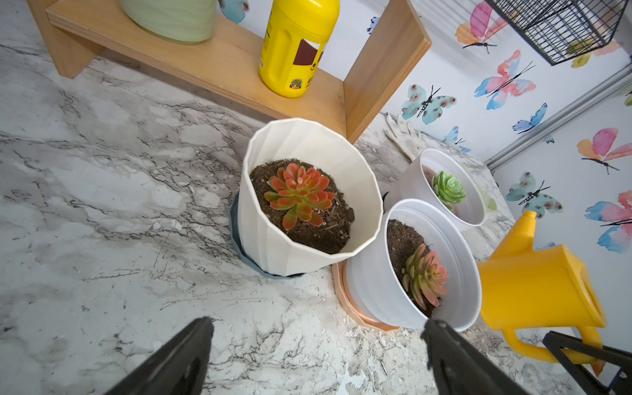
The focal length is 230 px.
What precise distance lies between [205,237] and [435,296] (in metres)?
0.264

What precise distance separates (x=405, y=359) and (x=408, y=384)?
2.5 cm

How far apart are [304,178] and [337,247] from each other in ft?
0.253

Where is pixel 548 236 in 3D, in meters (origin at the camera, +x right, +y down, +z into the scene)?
(0.675, 0.106, 0.647)

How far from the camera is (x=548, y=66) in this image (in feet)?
1.873

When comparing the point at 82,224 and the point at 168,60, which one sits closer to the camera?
the point at 82,224

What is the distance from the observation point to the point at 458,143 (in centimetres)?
75.0

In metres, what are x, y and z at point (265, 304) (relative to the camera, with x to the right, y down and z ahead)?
(-0.056, 0.113, 0.252)

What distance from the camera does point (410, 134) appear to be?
0.610m

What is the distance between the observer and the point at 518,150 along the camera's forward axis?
2.450 feet

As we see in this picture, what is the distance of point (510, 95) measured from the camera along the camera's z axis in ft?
2.053

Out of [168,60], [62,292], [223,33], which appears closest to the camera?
[62,292]

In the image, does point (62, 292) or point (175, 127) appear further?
point (175, 127)

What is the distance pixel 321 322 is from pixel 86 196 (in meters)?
0.279

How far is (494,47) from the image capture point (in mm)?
531

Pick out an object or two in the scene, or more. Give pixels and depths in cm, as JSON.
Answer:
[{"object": "pink-red rosette", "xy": [424, 276], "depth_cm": 24.0}, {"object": "smooth white pot", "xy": [372, 286], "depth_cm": 22.9}, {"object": "pale green rosette", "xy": [448, 185], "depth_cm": 34.1}, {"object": "cream ribbed pot", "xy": [271, 241], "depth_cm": 17.2}, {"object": "succulent", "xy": [298, 194], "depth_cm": 20.7}, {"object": "peach saucer", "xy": [340, 296], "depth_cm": 28.5}]

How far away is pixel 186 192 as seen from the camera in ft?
0.895

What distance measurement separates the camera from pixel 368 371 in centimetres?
26.6
